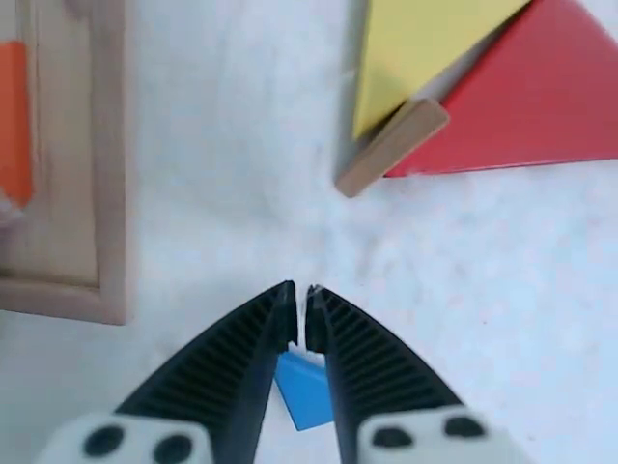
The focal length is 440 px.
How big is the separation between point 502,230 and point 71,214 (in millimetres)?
149

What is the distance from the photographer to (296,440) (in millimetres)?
183

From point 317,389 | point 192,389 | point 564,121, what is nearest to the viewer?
point 192,389

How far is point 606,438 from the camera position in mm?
175

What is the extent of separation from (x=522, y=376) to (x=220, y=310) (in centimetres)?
11.7

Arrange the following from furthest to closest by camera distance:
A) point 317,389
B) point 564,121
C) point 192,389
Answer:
point 317,389 → point 564,121 → point 192,389

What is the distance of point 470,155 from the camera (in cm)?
13.4

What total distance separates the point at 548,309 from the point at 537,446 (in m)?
0.061

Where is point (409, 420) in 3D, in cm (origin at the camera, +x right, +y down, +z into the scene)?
(1.9, 3.4, 7.7)

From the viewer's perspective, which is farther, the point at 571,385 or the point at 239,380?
the point at 571,385

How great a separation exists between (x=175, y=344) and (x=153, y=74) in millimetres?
99

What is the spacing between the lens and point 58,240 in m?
0.158

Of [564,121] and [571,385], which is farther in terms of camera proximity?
[571,385]

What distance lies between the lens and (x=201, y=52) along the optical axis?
0.137 meters

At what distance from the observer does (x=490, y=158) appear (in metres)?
0.134

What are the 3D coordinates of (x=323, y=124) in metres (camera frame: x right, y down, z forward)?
(0.006, -0.033, 0.141)

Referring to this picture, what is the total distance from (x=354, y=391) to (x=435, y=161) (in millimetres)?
76

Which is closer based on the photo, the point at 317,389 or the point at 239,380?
the point at 239,380

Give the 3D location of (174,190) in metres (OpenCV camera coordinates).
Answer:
(-0.044, -0.012, 0.150)

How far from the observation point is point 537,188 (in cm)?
14.5

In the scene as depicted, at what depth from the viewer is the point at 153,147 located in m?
0.146

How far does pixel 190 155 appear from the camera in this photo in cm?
14.6

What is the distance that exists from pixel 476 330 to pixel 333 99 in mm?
98
